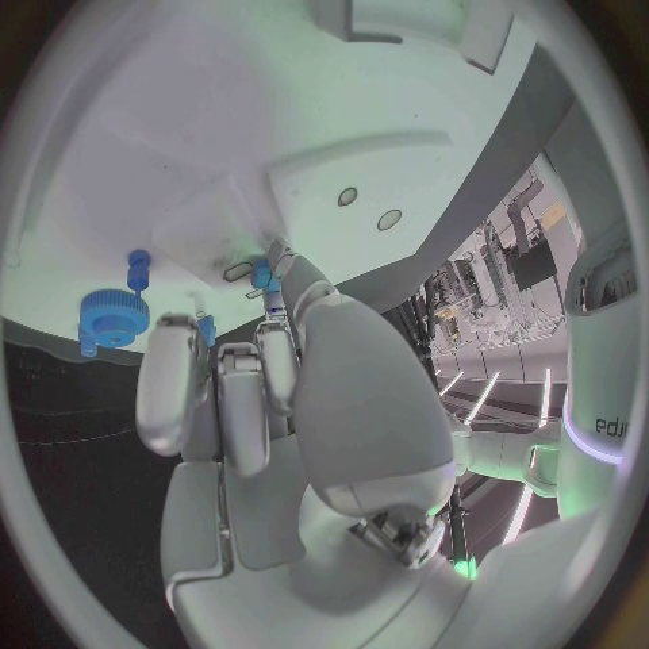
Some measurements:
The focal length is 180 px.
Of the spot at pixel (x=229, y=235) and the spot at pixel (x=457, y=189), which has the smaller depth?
The spot at pixel (x=229, y=235).
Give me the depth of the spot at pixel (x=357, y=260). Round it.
Approximately 18 cm.
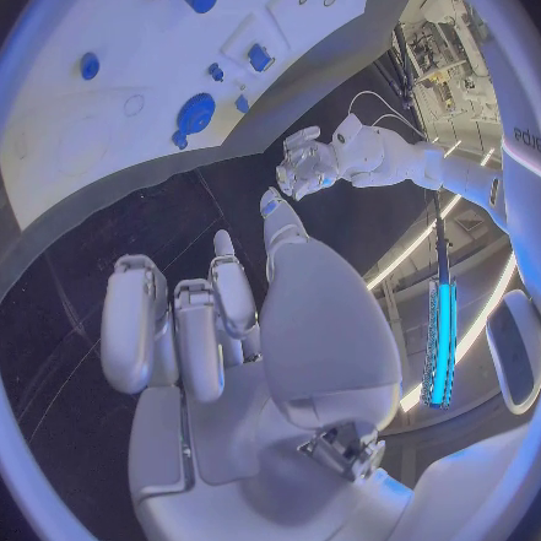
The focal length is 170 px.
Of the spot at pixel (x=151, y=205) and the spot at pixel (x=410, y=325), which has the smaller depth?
The spot at pixel (x=151, y=205).
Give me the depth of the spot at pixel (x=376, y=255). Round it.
Approximately 121 cm.
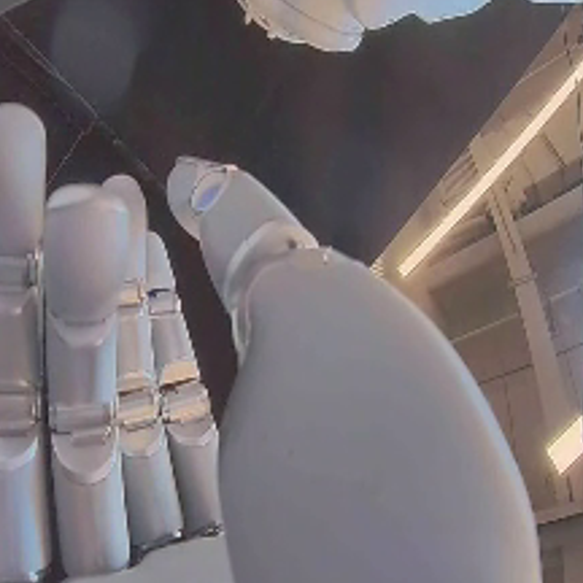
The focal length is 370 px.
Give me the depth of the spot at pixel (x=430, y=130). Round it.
Approximately 122 cm.
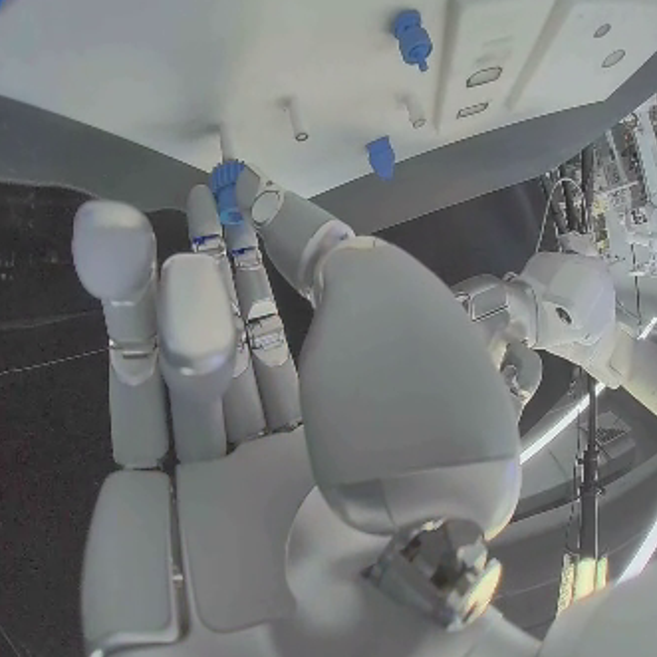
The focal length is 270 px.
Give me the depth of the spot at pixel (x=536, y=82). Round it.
Approximately 12 cm.
